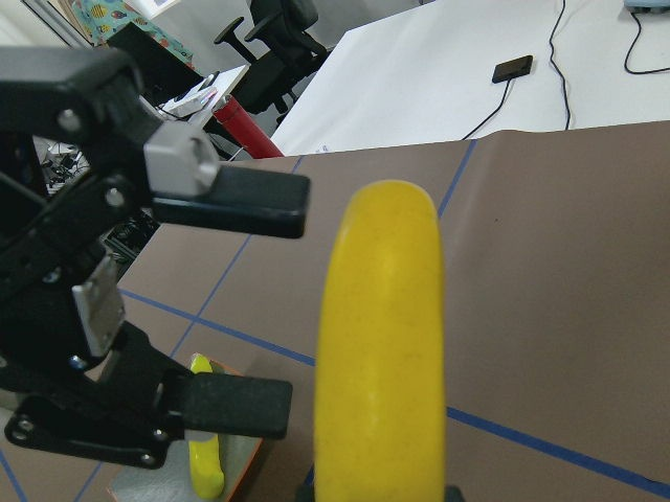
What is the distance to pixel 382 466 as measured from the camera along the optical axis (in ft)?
0.416

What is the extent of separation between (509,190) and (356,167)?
315 mm

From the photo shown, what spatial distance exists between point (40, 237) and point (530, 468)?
43.0 cm

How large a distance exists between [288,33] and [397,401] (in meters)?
2.799

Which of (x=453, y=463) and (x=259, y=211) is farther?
(x=453, y=463)

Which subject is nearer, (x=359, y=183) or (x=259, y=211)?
(x=259, y=211)

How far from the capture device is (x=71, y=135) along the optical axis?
110 mm

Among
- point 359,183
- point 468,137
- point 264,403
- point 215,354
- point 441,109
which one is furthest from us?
point 441,109

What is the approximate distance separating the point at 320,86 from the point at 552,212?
1034mm

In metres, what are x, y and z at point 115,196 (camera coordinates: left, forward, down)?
(0.055, 0.121, -0.013)

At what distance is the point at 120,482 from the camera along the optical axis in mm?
622

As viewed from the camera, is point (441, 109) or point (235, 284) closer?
point (235, 284)

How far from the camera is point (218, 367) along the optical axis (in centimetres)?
66.1

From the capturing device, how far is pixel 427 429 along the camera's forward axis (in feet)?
0.425

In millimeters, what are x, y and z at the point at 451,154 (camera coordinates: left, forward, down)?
(-179, 742, -146)

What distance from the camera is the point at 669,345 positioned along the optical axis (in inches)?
16.41

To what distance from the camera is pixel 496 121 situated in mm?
895

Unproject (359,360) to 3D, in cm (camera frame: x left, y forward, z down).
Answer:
(-0.7, 13.4, 3.1)

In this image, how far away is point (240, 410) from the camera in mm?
181

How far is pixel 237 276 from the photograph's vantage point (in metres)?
0.881

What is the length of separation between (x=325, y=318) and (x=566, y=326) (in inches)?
16.08

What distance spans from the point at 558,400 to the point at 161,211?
432mm

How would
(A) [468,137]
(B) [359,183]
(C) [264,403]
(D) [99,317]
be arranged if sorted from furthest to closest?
1. (A) [468,137]
2. (B) [359,183]
3. (C) [264,403]
4. (D) [99,317]
